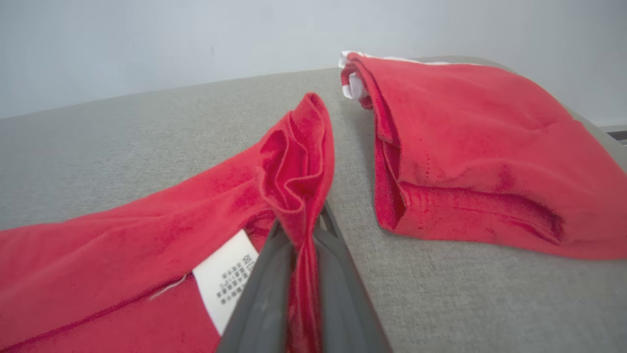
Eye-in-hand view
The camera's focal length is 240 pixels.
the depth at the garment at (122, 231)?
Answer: ~115 mm
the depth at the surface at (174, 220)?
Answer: ~121 mm
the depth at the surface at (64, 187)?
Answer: ~175 mm
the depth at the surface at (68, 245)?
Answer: ~117 mm
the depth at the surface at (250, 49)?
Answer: ~439 mm
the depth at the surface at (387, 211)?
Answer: ~133 mm
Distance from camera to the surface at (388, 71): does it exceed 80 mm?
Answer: yep
